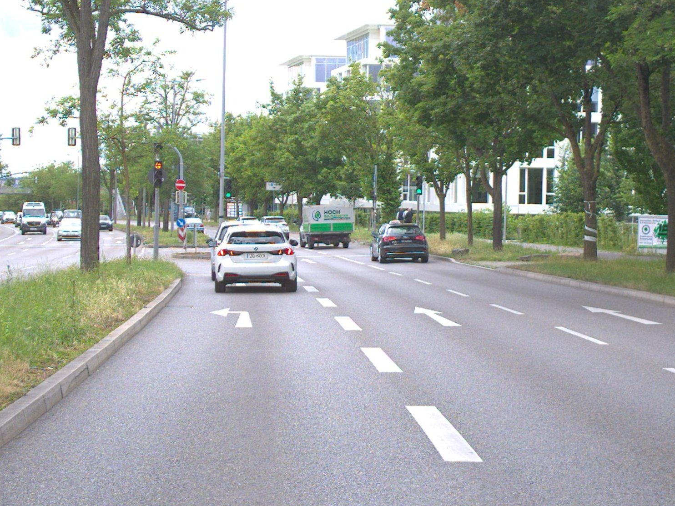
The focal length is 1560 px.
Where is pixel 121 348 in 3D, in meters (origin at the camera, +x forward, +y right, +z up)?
(17.40, -2.42, -1.06)

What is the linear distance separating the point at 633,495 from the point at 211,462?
275 centimetres

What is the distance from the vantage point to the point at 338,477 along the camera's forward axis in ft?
30.8

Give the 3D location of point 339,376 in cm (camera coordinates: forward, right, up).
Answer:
(1599, 1, -126)

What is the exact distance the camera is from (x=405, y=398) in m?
13.8

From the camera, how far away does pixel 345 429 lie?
11.8 m

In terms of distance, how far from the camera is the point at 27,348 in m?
15.1

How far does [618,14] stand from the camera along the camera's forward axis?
32.6 meters

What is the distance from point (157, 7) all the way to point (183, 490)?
25.2 m

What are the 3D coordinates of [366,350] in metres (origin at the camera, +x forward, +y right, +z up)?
(19.01, 0.35, -1.19)

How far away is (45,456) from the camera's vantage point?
33.4ft

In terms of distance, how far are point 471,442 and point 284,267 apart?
73.9ft

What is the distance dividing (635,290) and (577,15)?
6.11 meters

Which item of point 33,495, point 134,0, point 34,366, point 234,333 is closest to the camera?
point 33,495

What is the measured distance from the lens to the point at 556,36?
33.7 metres

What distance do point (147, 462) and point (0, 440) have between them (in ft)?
3.33

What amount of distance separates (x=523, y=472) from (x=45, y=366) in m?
6.39

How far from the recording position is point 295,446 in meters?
10.8

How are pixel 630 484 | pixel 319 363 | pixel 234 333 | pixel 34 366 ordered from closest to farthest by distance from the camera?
1. pixel 630 484
2. pixel 34 366
3. pixel 319 363
4. pixel 234 333

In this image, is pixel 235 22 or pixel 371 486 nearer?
pixel 371 486

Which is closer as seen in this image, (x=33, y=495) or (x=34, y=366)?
(x=33, y=495)

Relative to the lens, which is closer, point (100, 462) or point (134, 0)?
point (100, 462)

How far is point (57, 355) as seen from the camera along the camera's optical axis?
1577 centimetres
